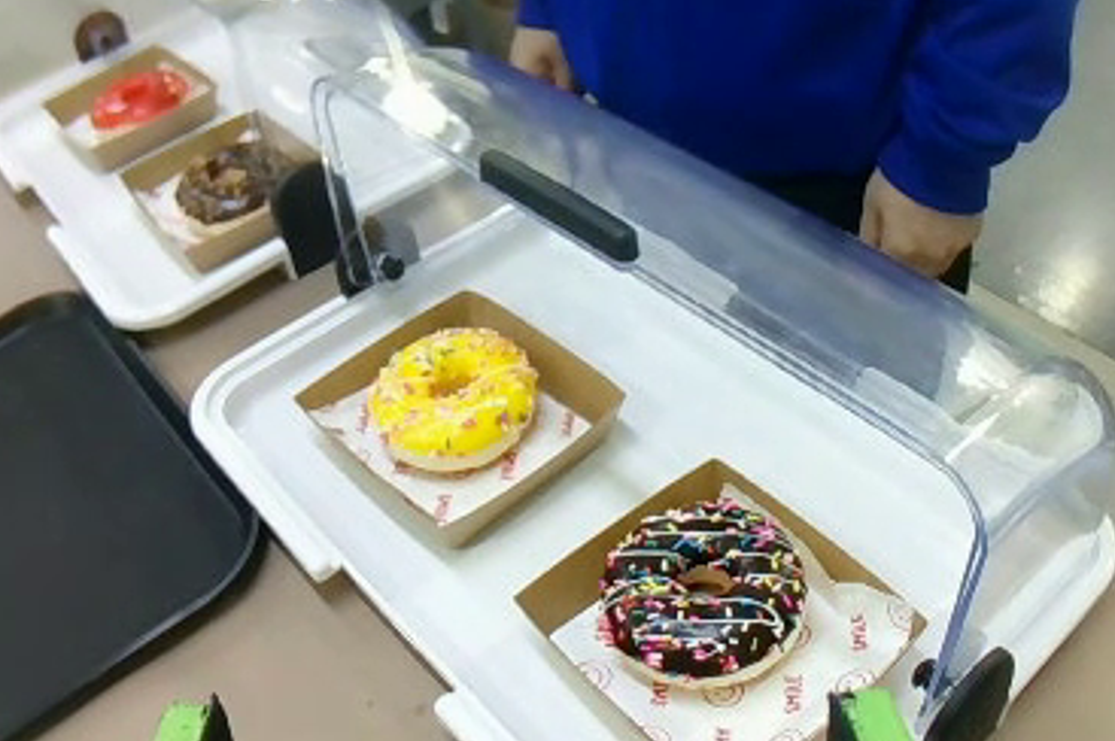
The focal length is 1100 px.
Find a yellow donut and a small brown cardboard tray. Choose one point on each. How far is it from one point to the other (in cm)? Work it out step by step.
Yellow donut: pixel (454, 399), depth ~ 58.5 cm
Small brown cardboard tray: pixel (569, 381), depth ~ 60.2 cm
Offset across the image ~ 6.2 cm
Depth offset = 60.2 - 58.5 = 1.7 cm
Total distance = sqrt(offset across the image**2 + depth offset**2) = sqrt(6.2**2 + 1.7**2) = 6.4 cm
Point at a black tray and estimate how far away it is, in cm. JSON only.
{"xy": [22, 517], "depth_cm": 59.7}
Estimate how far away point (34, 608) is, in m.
0.546
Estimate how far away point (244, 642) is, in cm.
52.6
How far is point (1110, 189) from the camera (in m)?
2.144
